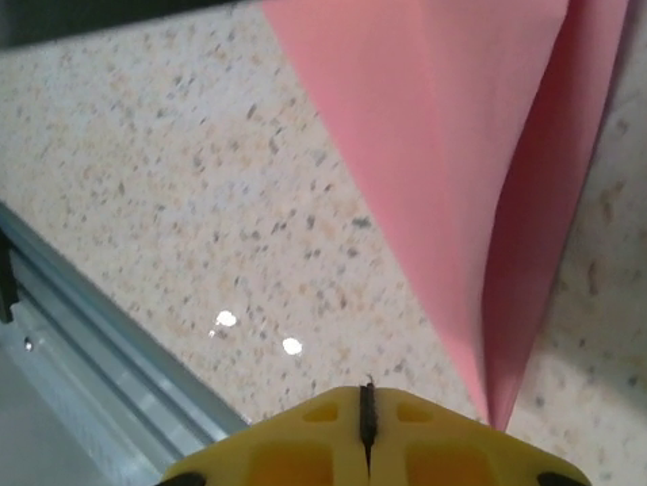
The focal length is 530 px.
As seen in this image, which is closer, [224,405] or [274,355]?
[274,355]

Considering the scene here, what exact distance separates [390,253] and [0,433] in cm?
59.1

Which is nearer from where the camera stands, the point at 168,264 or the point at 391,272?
the point at 391,272

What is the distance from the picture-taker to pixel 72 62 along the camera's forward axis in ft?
0.702

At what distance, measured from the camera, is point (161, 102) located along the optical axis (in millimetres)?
176

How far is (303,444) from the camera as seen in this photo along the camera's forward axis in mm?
73

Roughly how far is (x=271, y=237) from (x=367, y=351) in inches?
1.69

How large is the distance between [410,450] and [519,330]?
4.4 cm

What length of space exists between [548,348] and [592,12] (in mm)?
62

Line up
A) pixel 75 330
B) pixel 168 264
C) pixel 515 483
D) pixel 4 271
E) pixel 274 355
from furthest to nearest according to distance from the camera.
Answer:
pixel 4 271
pixel 75 330
pixel 168 264
pixel 274 355
pixel 515 483

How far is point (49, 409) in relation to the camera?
39.7 cm

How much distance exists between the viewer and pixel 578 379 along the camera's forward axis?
10.1 cm

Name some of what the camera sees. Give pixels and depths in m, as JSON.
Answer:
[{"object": "paper", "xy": [469, 92], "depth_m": 0.096}]

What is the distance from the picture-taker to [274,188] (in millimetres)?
148

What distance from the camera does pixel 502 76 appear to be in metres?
0.090

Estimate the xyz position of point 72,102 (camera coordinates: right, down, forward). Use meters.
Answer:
(-0.104, -0.058, 0.223)

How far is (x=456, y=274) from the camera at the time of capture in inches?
4.41

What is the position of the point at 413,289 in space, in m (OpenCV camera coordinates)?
(0.021, 0.011, 0.123)
